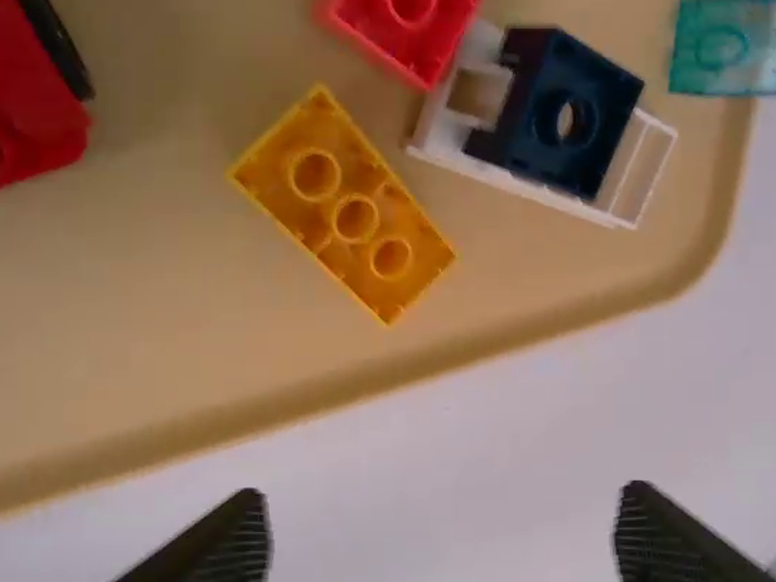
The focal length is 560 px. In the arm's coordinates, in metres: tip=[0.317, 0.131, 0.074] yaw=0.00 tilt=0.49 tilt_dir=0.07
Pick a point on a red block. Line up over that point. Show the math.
Red block: at (408, 15)
Spot straight below the gripper: (290, 305)
Offset right in the image ≈ 0.033 m
Offset up in the image ≈ 0.082 m
Image right, in the arm's axes = (cos(yaw), sin(yaw)) = (cos(0.00), sin(0.00)) = (1.000, 0.000)
Image up, in the arm's axes = (-sin(yaw), cos(yaw)) = (0.000, 1.000)
Move = offset right × image right + offset up × image up = 0.033 × (1.000, 0.000) + 0.082 × (0.000, 1.000) = (0.033, 0.082) m
Goal = tip + move = (0.317, 0.131) + (0.033, 0.082) = (0.350, 0.213) m
Length of the move = √(0.033² + 0.082²) = 0.088 m
Already lined up (within 0.02 m)? 0.088 ≥ 0.02, so no
